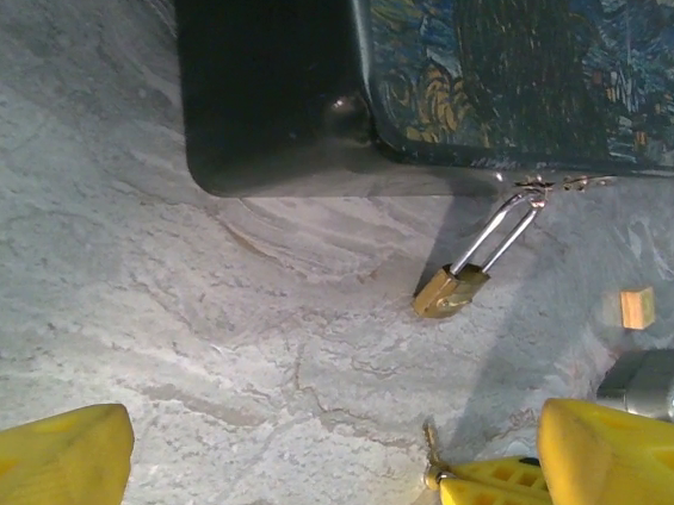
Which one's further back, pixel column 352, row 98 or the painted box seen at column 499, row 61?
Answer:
The painted box seen at column 499, row 61
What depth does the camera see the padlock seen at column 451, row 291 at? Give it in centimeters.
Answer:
20.6 centimeters
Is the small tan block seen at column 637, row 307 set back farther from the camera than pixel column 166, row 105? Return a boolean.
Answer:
True
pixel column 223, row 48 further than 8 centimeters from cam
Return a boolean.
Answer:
True
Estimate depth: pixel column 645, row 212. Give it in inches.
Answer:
16.6 inches
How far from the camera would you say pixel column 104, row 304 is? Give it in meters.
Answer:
0.136 meters
